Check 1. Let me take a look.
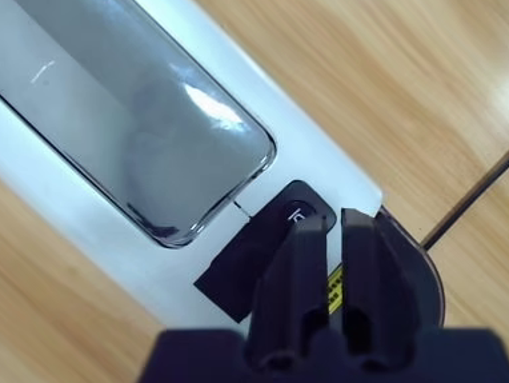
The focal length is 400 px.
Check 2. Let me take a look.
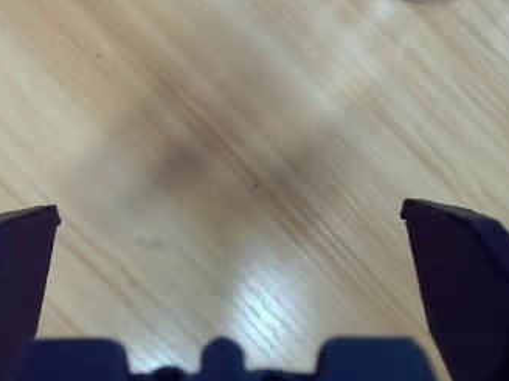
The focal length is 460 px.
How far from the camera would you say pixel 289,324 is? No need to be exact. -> roughly 219 mm
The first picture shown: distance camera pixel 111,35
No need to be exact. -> roughly 141 mm
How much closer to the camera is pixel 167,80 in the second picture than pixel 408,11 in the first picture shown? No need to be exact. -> 159 mm
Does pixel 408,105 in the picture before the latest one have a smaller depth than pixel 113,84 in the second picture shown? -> no
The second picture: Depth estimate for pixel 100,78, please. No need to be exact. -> roughly 215 mm
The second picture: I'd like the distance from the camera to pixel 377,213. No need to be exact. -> roughly 226 mm
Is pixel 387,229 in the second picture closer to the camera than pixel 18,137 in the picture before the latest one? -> no
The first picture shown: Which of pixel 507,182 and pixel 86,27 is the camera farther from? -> pixel 507,182
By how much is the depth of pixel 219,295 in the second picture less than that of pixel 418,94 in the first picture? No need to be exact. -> 148 mm
